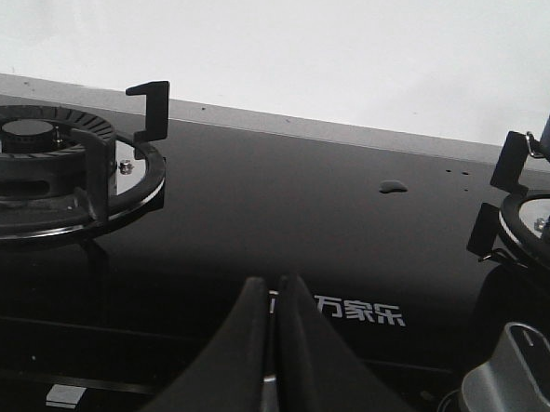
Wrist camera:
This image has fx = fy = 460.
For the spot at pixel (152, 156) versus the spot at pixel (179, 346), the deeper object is the spot at pixel (152, 156).
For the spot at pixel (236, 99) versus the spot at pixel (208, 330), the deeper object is the spot at pixel (236, 99).
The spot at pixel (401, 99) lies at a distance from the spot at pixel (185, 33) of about 26.6cm.
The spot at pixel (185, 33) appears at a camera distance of 51.3cm.
